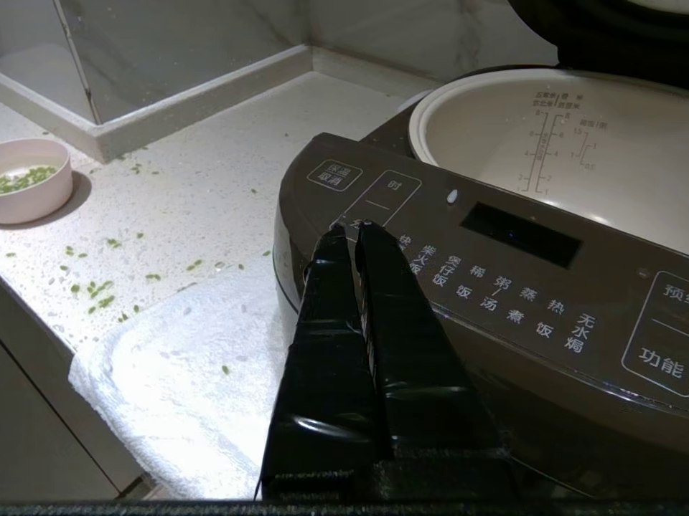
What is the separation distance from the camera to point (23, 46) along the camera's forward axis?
1.891 ft

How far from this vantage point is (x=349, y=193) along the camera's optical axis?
7.86 inches

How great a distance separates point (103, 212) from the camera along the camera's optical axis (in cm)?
50.5

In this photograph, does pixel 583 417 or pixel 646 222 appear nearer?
pixel 583 417

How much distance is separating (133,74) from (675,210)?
23.43 inches

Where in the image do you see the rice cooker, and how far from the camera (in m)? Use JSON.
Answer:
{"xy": [507, 287], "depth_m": 0.164}

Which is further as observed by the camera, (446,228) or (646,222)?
(646,222)

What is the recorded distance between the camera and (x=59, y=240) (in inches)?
18.45

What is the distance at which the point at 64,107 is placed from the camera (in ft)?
1.938

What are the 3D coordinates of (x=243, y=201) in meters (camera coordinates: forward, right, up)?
(0.529, -0.116, 0.065)

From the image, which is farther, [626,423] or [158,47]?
[158,47]

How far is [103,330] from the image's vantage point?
0.386 meters

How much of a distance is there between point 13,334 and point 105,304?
31.3 centimetres

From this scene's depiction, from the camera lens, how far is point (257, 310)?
400 mm

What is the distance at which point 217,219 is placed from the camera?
0.501 m

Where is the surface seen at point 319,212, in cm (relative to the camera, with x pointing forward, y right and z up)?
(19.3, -1.0, 1.9)

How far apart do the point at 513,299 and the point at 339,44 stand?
2.399ft

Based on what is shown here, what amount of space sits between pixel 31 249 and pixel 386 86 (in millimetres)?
556
